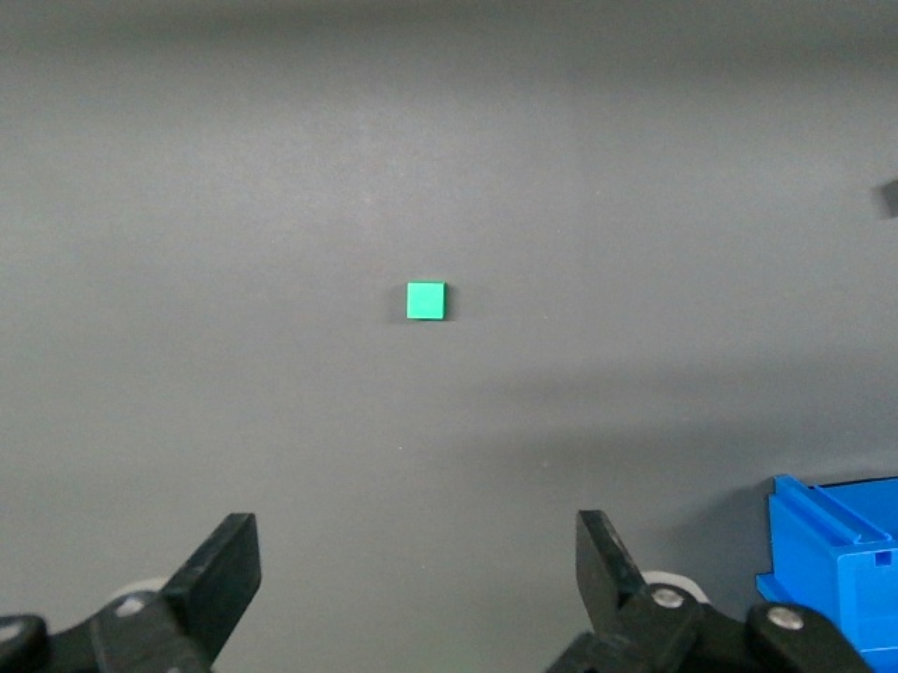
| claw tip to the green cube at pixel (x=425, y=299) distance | 39.1cm. |
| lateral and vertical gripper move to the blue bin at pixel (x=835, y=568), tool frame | Right: 32.6cm; down: 14.9cm. |
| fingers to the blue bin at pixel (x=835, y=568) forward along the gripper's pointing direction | 27.1cm. |
